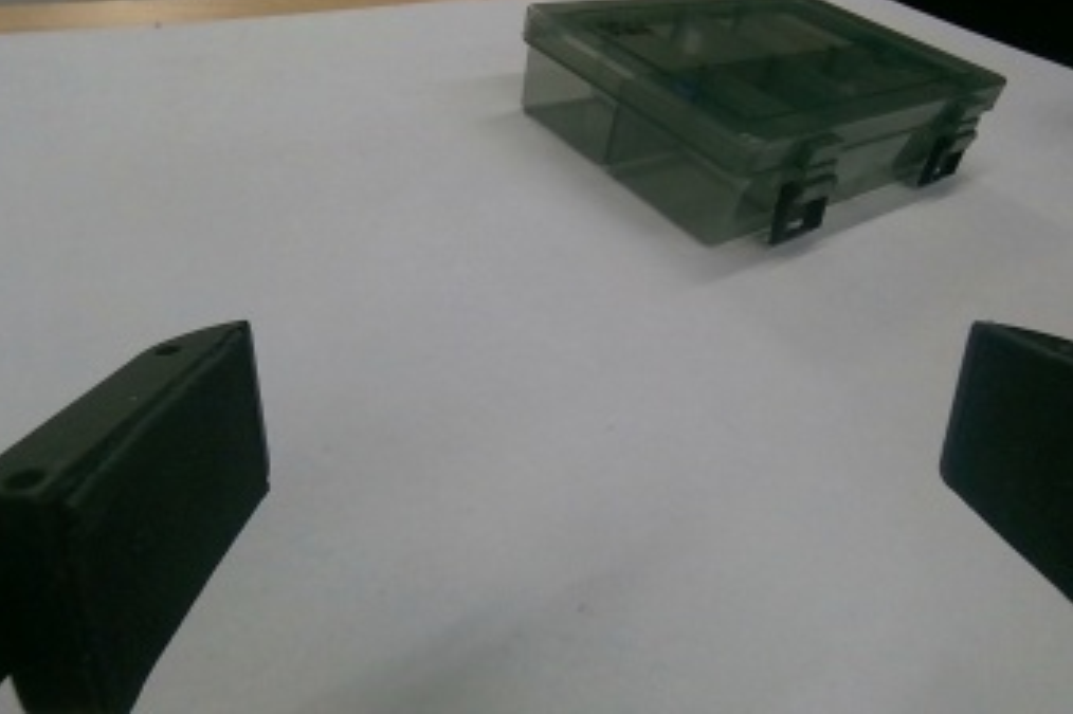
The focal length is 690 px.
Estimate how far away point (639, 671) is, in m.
0.14
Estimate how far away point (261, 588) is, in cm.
14.0
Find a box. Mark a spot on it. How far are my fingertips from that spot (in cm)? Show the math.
Where the fingertips would meet: at (593, 372), depth ≈ 11.2 cm
Box: at (753, 103), depth ≈ 26.4 cm
Forward = object depth - fingertip depth = 26.4 - 11.2 = 15.2 cm
Right of the fingertips ≈ 7.7 cm
Down from the fingertips ≈ -9.5 cm
Straight-line distance = √(forward² + right² + down²) = √(15.2² + 7.7² + (-9.5)²) = 19.5 cm
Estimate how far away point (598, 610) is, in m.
0.15
